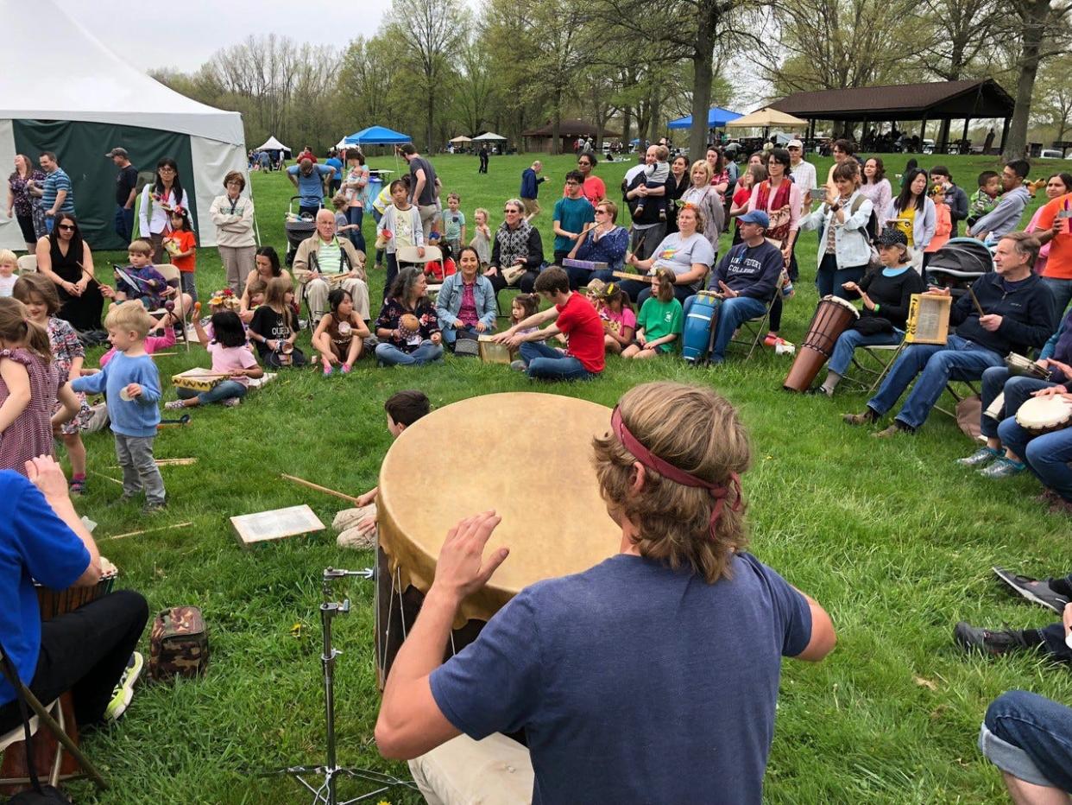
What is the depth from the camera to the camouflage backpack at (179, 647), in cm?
326.0
